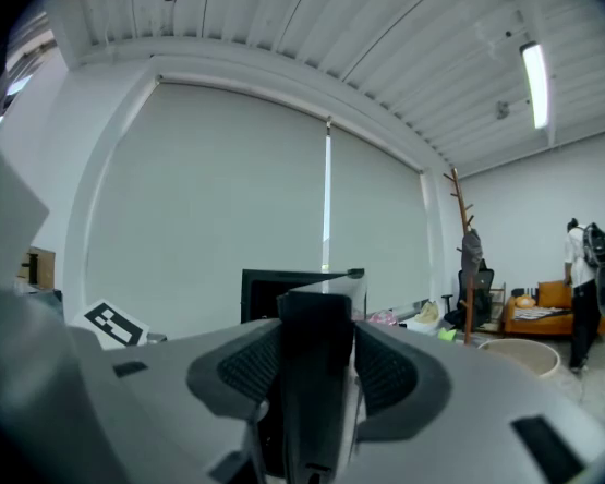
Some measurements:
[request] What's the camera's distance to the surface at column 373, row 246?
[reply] The depth is 154.5 cm.
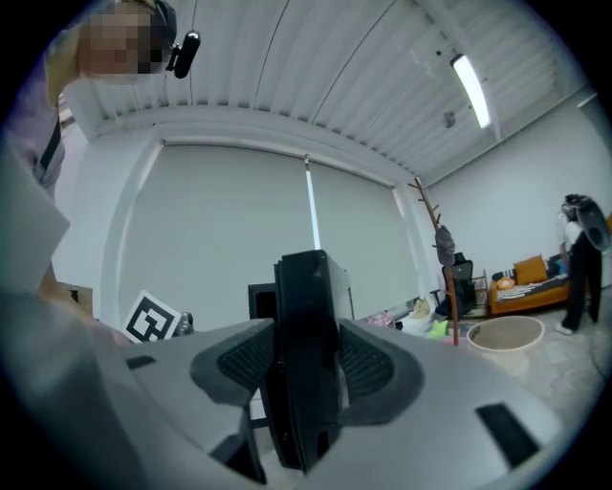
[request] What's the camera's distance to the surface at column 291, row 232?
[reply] The depth is 134.6 cm.
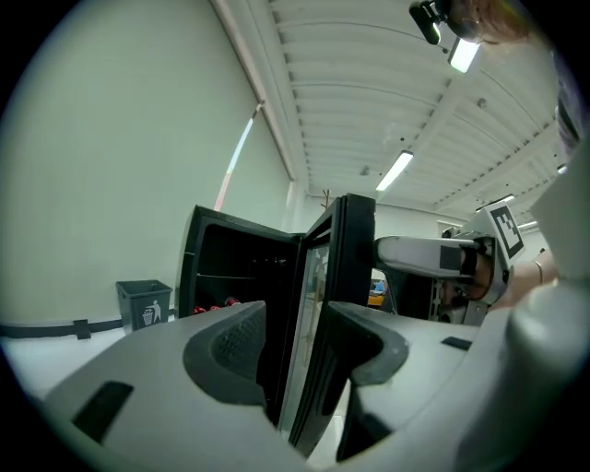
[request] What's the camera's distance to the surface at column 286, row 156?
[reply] The depth is 220.6 cm.
